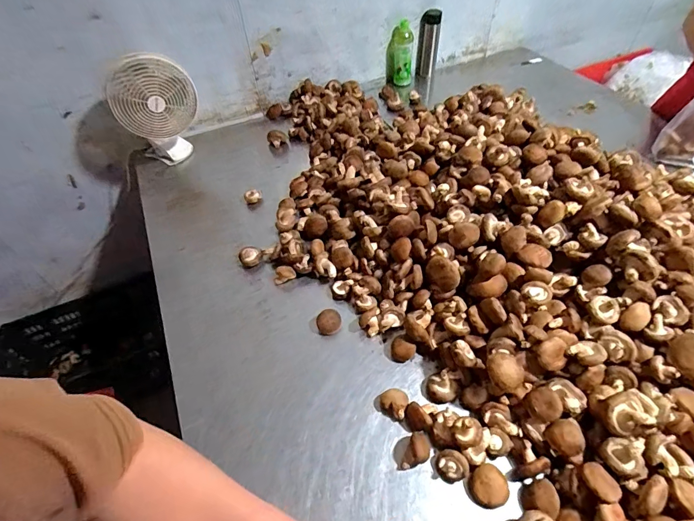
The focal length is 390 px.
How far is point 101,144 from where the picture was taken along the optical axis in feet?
3.819

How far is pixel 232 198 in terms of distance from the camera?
41.18 inches

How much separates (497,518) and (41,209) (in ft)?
4.698

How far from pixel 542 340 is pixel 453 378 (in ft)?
0.528

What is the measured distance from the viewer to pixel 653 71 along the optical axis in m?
1.562

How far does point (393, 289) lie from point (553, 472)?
394 millimetres

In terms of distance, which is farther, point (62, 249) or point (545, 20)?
point (545, 20)

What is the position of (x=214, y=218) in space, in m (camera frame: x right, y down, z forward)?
(-0.343, -0.107, 1.002)

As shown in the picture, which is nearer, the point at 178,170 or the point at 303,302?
the point at 303,302

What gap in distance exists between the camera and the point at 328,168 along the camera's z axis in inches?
41.23

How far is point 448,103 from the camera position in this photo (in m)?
1.173

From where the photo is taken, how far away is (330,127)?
1135 mm

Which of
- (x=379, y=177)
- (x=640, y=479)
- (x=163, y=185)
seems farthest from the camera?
(x=163, y=185)

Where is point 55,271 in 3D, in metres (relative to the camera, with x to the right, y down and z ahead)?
(-0.995, 0.036, 1.325)

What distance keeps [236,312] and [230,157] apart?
1.913ft

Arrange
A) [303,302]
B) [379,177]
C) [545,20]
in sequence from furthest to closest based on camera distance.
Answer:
[545,20] → [379,177] → [303,302]

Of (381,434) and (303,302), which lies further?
(303,302)

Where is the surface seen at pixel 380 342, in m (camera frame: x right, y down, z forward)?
(0.066, 0.161, 0.760)

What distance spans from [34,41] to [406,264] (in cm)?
102.1

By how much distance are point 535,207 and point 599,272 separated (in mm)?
163

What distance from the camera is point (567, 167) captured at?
792 mm

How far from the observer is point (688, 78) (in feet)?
3.622

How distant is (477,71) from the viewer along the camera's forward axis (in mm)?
1438
